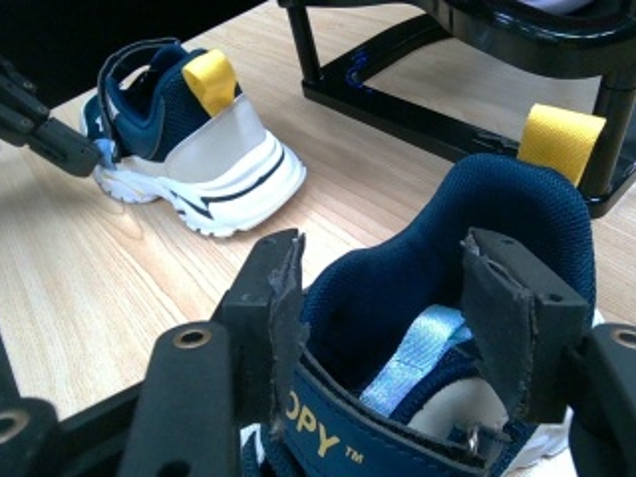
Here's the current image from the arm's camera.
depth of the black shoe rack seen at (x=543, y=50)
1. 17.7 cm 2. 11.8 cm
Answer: 1
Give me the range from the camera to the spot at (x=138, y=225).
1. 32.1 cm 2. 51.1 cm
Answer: 1
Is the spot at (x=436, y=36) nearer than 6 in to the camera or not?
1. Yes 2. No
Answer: 2
